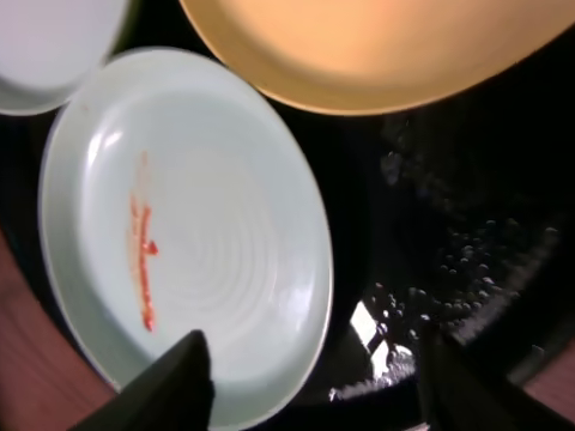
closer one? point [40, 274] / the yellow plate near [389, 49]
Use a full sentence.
In this photo, of point [40, 274] and the yellow plate near [389, 49], the one closer to the camera is the yellow plate near [389, 49].
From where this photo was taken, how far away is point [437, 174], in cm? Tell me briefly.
Point [437, 174] appears at a camera distance of 14.4 centimetres.
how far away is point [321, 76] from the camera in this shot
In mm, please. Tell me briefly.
The distance between the lens and point [321, 76] is 149 millimetres.
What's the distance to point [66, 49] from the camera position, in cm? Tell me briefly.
The camera is separated from point [66, 49] by 21.3 centimetres.
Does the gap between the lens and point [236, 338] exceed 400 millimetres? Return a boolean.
False
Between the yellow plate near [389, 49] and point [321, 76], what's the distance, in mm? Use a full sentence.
The distance from the yellow plate near [389, 49] to point [321, 76] is 27 millimetres.
